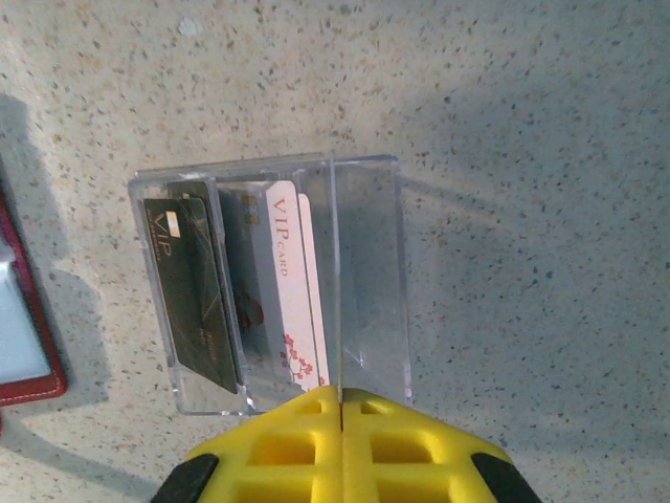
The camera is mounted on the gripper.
range to the spot at (486, 305) (mm): 227
the spot at (365, 123) depth from viewpoint (mm): 198
camera proximity the spot at (183, 243) vs the spot at (449, 141): spot at (183, 243)
est. distance the spot at (369, 337) to the spot at (365, 123) (mm): 112
viewer distance to the spot at (173, 385) (mm): 225
Euclidean the spot at (173, 385)–the spot at (211, 435) (mm): 38
